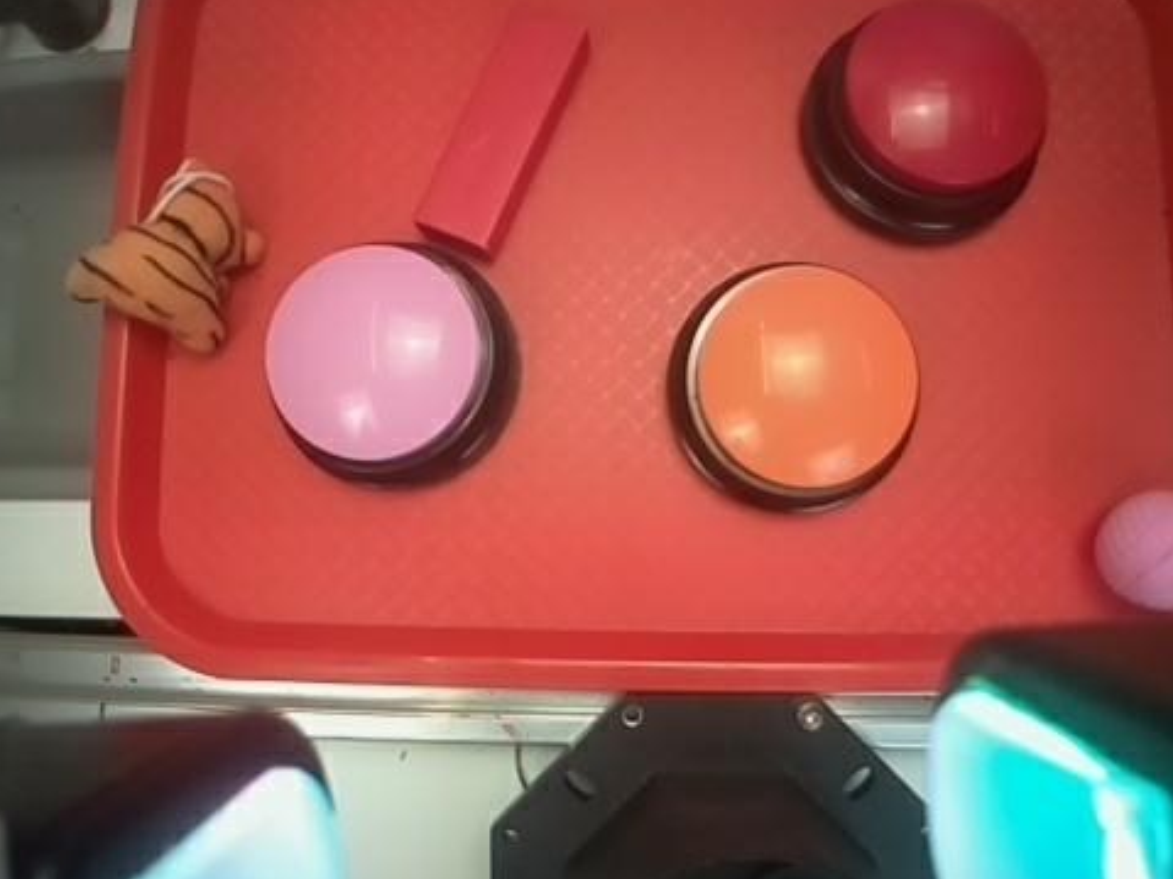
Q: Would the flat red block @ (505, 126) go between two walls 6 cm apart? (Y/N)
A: Y.
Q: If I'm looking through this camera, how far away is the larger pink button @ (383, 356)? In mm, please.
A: About 252 mm.
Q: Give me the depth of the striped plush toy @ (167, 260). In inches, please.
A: Its depth is about 10.0 in.
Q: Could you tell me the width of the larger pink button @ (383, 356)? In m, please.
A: 0.070 m wide.
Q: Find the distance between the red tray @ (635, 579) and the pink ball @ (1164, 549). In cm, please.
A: Somewhere around 17.8 cm.
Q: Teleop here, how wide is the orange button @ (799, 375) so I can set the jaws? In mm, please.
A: Looks like 79 mm.
